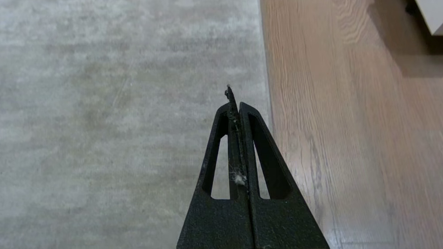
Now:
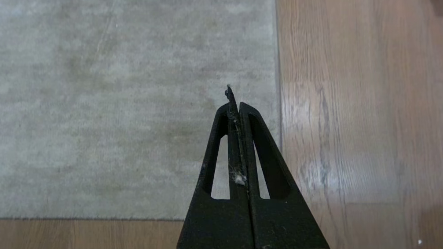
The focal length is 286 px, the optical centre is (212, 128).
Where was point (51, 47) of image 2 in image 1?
[73, 102]
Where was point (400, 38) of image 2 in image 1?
[376, 94]
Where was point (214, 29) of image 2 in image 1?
[215, 87]
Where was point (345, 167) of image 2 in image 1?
[338, 207]
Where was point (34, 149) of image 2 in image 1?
[48, 191]
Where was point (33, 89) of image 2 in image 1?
[53, 137]
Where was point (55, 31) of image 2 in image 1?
[77, 89]
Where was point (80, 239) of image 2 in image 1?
out of view
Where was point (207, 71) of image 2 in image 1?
[209, 122]
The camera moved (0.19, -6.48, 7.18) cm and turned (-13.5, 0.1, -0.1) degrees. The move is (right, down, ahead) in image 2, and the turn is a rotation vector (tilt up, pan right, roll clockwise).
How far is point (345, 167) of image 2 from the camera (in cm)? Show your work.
In image 1: (338, 207)
Lens distortion: small
With the camera's turn undone = (338, 207) rotated by (13.5, -0.1, 0.1) degrees = (333, 138)
Disparity in y = 138 - 167 = -29 px
Pixels from centre = 138 - 128 = 10 px
Depth = (focal length * move down - pixels from centre * move ahead) / disparity = (286 * (-6.48) - 10 * 7.18) / (-29) = (-1853.28 - 71.8) / (-29) = -1925.08 / (-29) = 66.4 cm
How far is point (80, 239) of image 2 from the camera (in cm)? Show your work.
In image 1: out of view, so can't triangulate
Depth: about 66.2 cm
